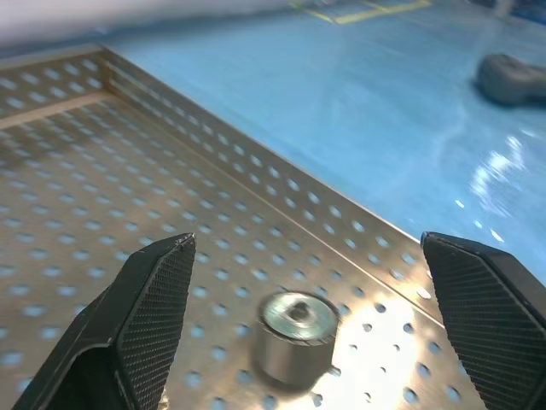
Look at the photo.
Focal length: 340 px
A grasp on the metal roller at 296,326 requires a jaw opening of about 4.0 cm.
